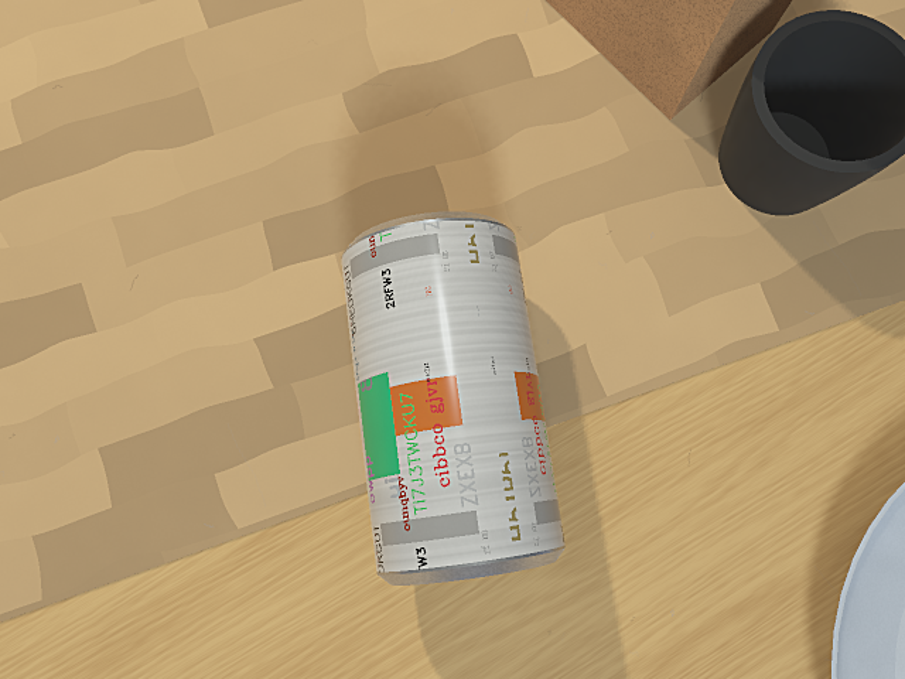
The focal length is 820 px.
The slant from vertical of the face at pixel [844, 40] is 4°.
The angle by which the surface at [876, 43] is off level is 87°.
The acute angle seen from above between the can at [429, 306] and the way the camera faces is 6°.
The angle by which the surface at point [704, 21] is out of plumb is 0°.
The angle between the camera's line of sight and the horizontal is 78°.
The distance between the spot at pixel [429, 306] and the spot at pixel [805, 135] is 194 millimeters.
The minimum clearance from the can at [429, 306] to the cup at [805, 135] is 94 millimeters.
